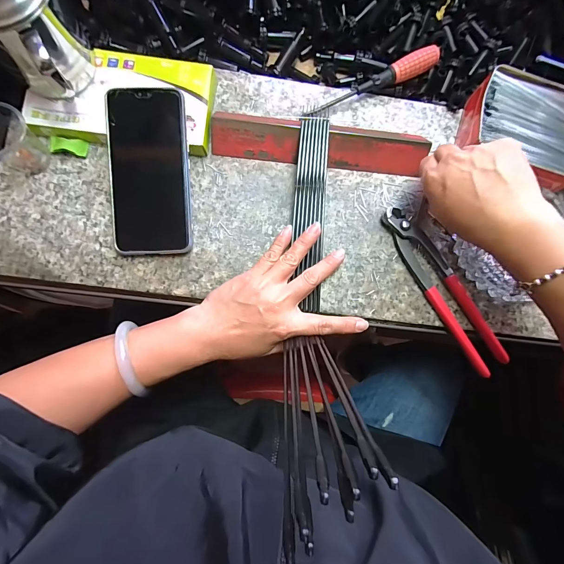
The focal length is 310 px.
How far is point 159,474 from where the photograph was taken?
0.231m

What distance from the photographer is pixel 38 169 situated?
1.054ft

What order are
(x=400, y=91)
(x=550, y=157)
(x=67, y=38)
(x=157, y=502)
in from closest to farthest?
(x=157, y=502), (x=67, y=38), (x=550, y=157), (x=400, y=91)

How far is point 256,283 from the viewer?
283 millimetres

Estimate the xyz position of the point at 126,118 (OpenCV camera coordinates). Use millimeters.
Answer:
(-147, -155, 300)

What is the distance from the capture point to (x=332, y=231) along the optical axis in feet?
1.089

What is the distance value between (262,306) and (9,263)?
255mm

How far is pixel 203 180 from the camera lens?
331 mm

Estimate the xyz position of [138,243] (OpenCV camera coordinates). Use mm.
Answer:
(-140, -37, 304)

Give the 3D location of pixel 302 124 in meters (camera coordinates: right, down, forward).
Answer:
(0.021, -0.159, 0.316)

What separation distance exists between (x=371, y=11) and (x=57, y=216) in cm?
40.7

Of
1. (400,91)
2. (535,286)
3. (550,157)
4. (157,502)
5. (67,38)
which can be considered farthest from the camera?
(400,91)

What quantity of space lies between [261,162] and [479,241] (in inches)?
8.96

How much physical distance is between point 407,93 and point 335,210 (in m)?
0.171

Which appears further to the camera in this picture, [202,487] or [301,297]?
[301,297]

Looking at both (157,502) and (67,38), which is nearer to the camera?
(157,502)

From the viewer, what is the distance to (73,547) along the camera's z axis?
0.567ft

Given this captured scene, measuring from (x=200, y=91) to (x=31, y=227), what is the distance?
218 mm

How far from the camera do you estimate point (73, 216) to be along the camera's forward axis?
0.316 m

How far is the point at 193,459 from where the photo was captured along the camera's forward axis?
25.0cm

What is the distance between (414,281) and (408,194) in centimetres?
9.8

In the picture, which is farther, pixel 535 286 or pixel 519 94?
pixel 519 94

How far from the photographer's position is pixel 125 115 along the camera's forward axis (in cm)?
30.0
